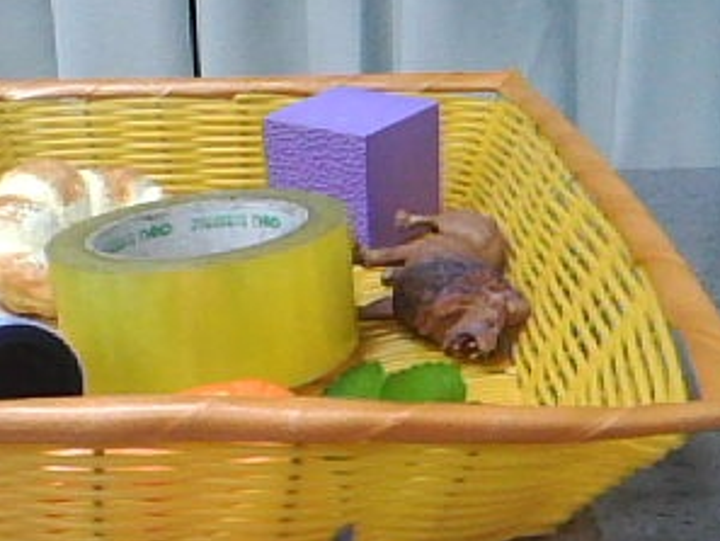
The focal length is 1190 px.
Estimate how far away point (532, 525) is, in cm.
30.5
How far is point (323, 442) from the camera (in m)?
0.264
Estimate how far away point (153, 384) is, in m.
0.401
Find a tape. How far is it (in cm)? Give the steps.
Location: (219, 285)
Endpoints: (59, 299), (352, 283)
Size in pixels = sqrt((352 - 59)^2 + (299 - 283)^2) = 293 px
True size: about 10.2 cm
Distance = focal length * true size / size in pixels = 1190 * 10.2 / 293 = 41.4 cm
